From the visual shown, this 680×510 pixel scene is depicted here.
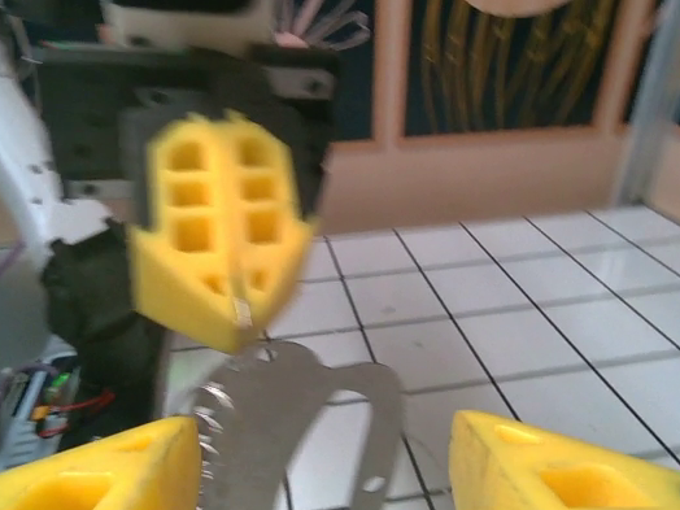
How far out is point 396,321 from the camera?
0.56 m

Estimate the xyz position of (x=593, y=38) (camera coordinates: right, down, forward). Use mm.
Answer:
(361, -309, 743)

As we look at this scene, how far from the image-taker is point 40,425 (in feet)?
1.36

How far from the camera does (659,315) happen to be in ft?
1.86

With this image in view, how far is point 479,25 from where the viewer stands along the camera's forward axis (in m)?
0.70

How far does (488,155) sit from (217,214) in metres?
0.72

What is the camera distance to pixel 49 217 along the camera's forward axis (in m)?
0.38

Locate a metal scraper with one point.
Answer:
[206, 454]

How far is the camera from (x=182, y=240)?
13.5 centimetres

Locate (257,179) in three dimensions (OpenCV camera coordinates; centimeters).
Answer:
(-2.4, -2.1, 14.5)

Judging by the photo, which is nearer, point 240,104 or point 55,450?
point 240,104

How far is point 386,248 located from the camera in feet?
2.28

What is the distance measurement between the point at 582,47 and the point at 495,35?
0.14m

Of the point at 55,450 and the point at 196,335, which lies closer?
the point at 196,335

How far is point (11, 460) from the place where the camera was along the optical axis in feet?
1.30

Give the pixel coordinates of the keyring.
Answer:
(384,409)

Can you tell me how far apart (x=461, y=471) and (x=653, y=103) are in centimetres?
87.9

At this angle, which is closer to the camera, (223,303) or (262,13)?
(223,303)

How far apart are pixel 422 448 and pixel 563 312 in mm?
256
